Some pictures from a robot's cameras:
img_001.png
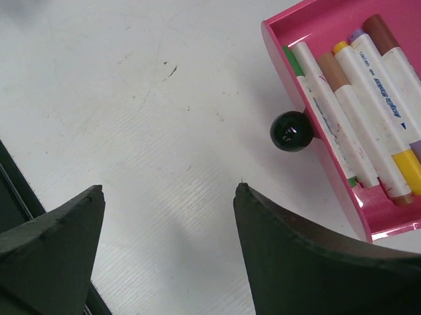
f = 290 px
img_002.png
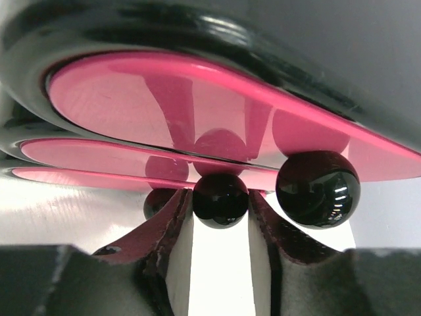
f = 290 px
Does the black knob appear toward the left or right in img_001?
right
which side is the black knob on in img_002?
right
